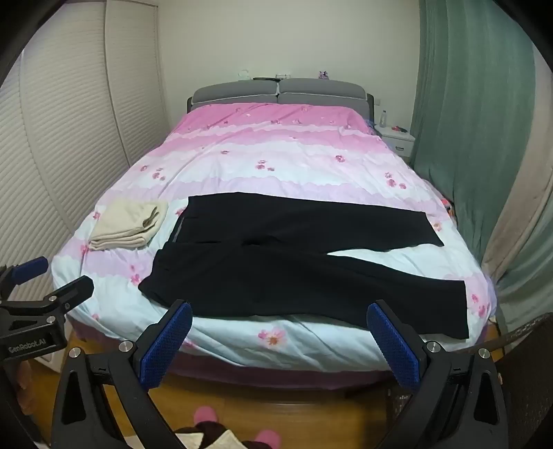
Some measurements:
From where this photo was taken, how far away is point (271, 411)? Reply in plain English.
It's about 671 mm away.

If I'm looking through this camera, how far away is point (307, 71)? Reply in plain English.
Looks like 1676 mm.

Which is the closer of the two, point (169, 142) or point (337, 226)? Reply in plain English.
Pretty sure it's point (337, 226).

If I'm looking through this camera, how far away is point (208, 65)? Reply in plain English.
Maybe 1631 mm.

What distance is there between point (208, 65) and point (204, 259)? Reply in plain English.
Roughly 2266 mm in a straight line.

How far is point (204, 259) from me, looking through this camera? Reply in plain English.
538 mm.

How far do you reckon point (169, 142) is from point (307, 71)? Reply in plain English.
About 1523 mm.

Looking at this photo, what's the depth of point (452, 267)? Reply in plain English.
Point (452, 267) sits about 512 mm away.

